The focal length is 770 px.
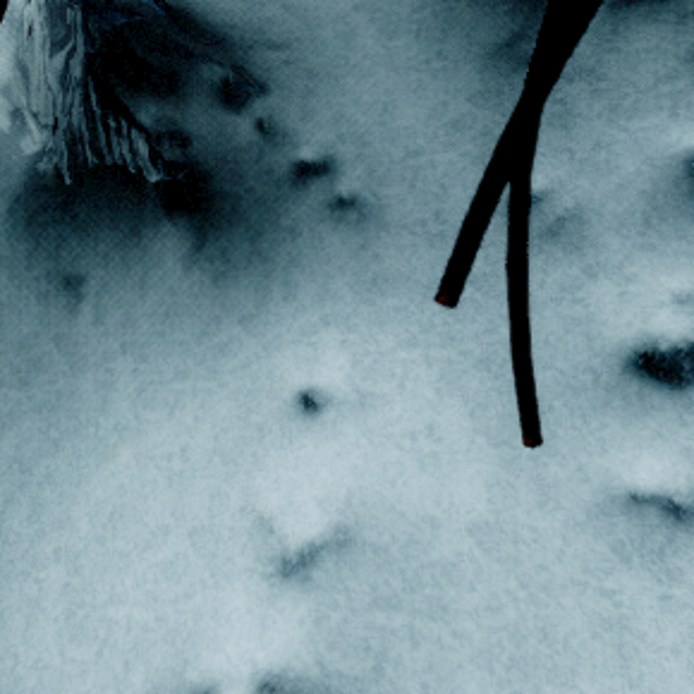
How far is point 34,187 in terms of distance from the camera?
1.93 metres

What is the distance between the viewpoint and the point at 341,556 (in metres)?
1.15

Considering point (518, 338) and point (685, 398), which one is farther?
point (685, 398)

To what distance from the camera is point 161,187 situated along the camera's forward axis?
178 cm

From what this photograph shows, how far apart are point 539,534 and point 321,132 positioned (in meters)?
1.05

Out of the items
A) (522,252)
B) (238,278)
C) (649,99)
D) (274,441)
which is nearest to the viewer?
(522,252)

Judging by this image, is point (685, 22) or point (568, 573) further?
point (685, 22)

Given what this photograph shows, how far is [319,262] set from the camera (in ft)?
5.18

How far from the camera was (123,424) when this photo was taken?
1503 mm

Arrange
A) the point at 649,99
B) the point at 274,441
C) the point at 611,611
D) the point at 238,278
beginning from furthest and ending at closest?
the point at 238,278
the point at 649,99
the point at 274,441
the point at 611,611

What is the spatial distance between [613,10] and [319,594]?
1274 mm

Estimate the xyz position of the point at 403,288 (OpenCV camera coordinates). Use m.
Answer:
(0.09, -0.11, 1.47)

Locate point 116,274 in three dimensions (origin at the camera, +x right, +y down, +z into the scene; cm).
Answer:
(-55, -17, 174)

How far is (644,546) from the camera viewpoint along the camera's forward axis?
1050 millimetres

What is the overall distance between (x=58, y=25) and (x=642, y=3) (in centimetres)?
137

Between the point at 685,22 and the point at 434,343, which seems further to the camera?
the point at 685,22

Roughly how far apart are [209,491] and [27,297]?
0.80m

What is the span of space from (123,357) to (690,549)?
1.11m

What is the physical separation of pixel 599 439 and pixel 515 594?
259 millimetres

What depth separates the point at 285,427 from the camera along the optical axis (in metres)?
1.35

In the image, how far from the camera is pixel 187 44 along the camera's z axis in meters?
1.89

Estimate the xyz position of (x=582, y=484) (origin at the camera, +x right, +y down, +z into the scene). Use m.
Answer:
(0.32, 0.19, 1.12)

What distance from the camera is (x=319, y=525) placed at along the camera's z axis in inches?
46.7
